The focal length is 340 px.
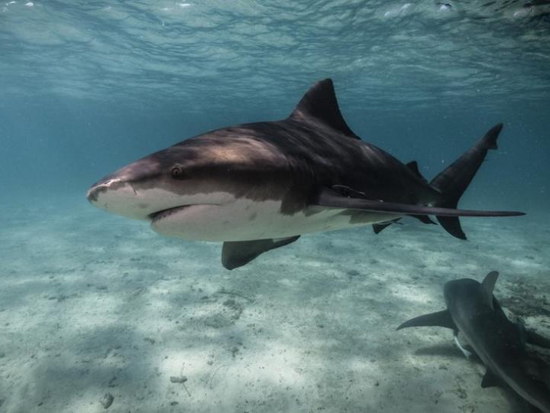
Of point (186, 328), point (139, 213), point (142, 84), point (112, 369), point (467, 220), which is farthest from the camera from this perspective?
point (142, 84)

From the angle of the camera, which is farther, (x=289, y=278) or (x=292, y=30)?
(x=292, y=30)

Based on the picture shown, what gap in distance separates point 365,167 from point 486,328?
3.12 m

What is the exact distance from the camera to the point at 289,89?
30.7 meters

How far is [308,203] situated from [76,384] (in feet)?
15.3

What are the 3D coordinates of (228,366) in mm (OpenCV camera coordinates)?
(-738, 2469, 5185)

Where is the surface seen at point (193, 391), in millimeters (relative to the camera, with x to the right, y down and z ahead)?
(-1146, 2574, 4660)

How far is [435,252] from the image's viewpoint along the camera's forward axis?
12692mm

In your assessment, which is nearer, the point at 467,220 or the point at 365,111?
the point at 467,220

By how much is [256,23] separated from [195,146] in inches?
653

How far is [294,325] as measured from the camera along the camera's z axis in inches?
256

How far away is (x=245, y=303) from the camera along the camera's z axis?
7.50m

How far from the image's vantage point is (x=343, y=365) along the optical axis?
5.25m

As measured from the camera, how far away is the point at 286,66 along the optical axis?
23553 mm

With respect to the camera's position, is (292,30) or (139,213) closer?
(139,213)

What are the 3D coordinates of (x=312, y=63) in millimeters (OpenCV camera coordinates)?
(2413, -9525, 22774)

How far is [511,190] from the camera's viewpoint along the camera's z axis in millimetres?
74432

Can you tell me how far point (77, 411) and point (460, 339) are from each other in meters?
5.76

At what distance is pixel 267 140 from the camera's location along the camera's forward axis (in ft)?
8.92

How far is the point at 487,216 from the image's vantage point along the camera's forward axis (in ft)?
7.27

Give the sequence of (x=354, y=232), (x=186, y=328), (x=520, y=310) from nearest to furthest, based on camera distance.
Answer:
(x=186, y=328), (x=520, y=310), (x=354, y=232)

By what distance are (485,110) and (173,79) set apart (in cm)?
3346

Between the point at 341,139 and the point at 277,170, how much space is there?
1670mm
